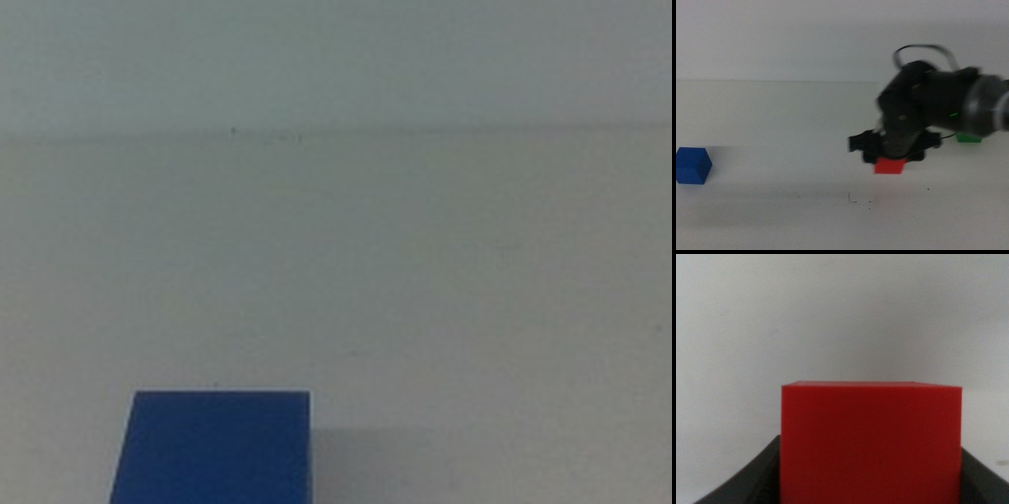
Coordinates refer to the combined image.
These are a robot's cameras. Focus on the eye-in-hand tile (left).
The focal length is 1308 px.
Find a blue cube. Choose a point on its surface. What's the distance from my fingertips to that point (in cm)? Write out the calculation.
Where the fingertips would meet: at (295, 391), depth ≈ 11.9 cm
Blue cube: at (215, 482), depth ≈ 34.6 cm
Forward = object depth - fingertip depth = 34.6 - 11.9 = 22.7 cm
Right of the fingertips ≈ -1.4 cm
Down from the fingertips ≈ 7.9 cm
Distance = √(forward² + right² + down²) = √(22.7² + (-1.4)² + 7.9²) = 24.1 cm
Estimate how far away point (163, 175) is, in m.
0.624
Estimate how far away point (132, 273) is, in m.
0.541
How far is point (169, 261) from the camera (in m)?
0.549
